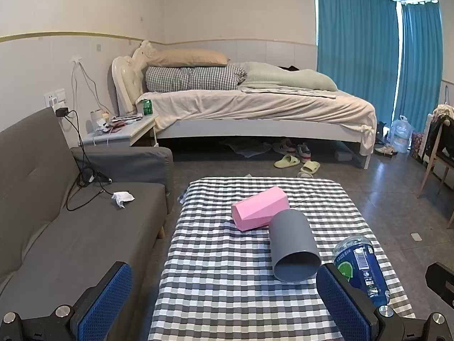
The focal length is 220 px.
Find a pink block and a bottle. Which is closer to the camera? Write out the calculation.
Pink block: at (255, 211), depth ≈ 38.4 cm
Bottle: at (355, 260), depth ≈ 25.7 cm
Depths: 25.7 < 38.4
Answer: bottle
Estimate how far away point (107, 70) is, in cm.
131.1
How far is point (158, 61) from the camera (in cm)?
161.3
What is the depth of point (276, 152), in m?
1.99
